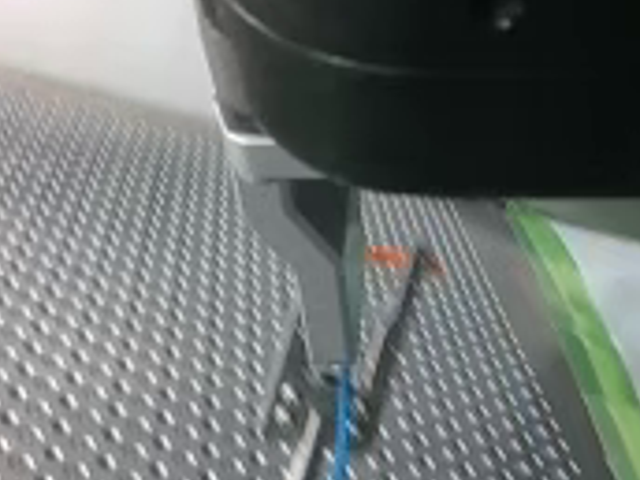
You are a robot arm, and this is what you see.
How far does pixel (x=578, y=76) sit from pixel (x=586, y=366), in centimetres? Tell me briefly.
Around 61.2 cm.
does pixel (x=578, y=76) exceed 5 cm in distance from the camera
Yes.
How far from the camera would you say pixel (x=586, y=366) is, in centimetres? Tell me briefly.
Roughly 67.1 cm.
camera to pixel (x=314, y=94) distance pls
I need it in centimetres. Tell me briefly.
The camera is 8.8 cm from pixel (x=314, y=94).
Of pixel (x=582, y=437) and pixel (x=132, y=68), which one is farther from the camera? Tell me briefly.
Pixel (x=132, y=68) lies farther out.
